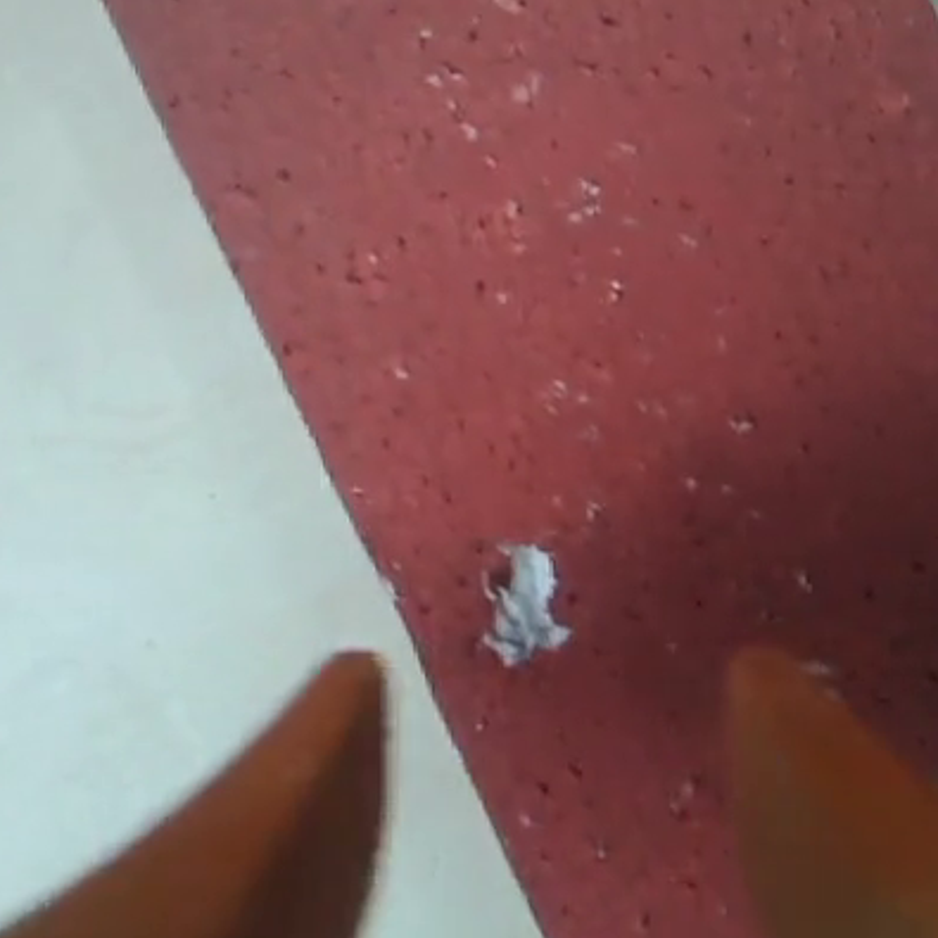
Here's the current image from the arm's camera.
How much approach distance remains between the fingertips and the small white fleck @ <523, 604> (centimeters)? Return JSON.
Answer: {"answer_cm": 4.8}
